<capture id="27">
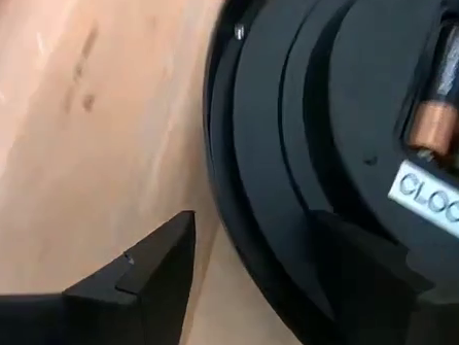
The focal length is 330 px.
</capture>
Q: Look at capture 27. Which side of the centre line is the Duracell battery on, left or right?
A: right
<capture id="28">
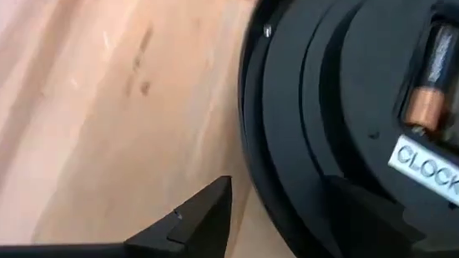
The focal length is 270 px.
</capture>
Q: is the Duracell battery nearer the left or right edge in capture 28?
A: right
